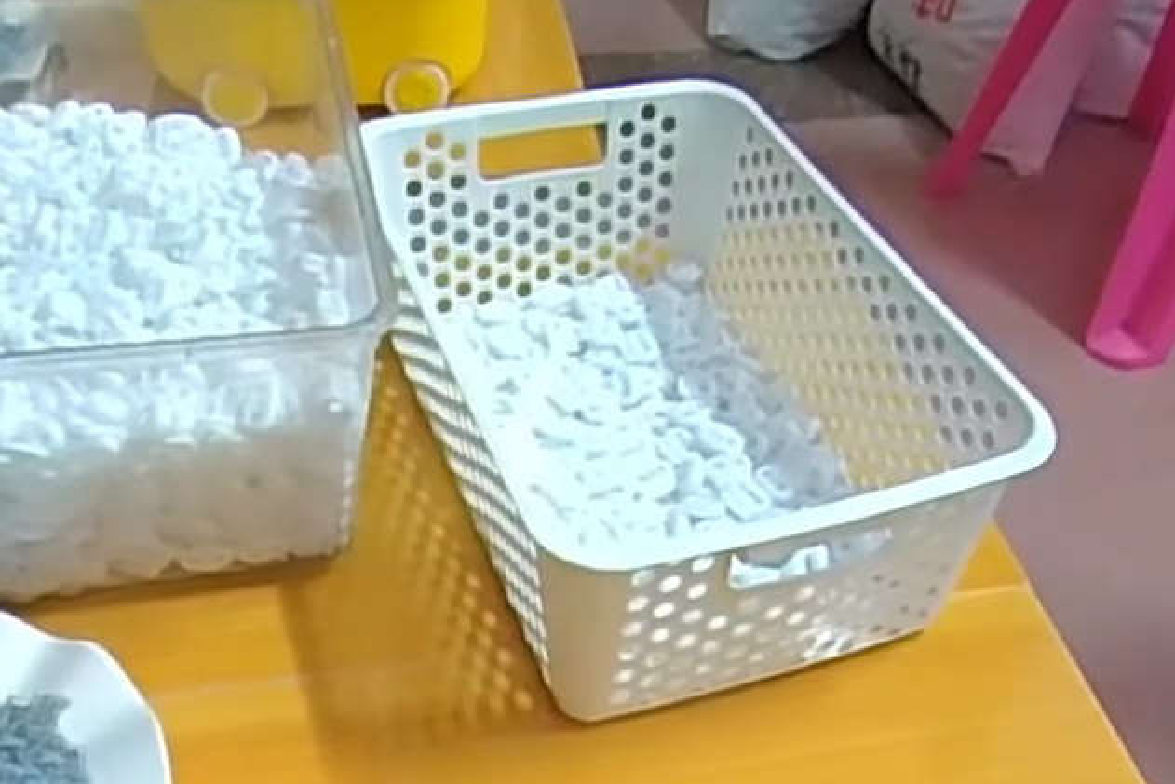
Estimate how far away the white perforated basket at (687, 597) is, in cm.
60.1
